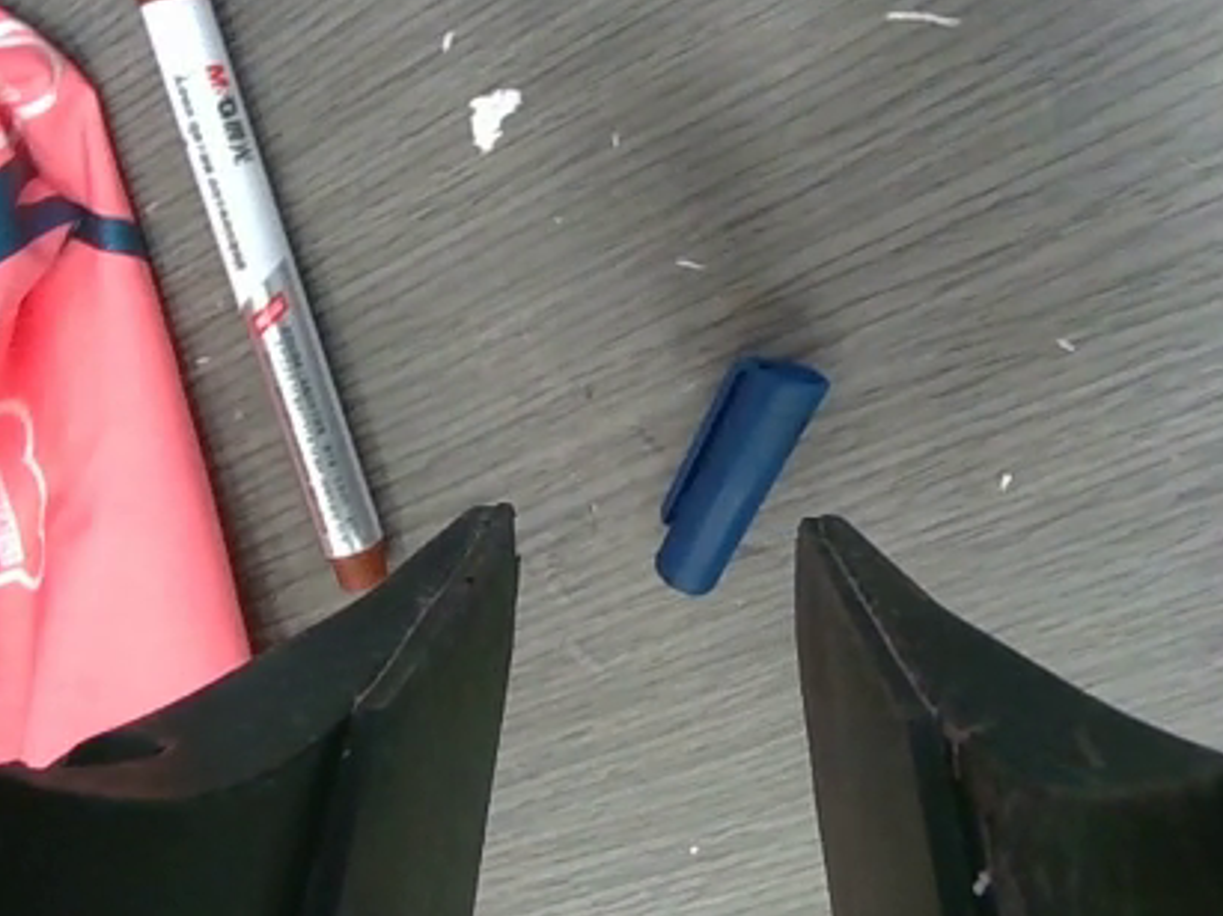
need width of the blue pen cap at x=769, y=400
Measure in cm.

1.4 cm

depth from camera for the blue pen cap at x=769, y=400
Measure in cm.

17.4 cm

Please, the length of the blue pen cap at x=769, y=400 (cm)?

4.1 cm

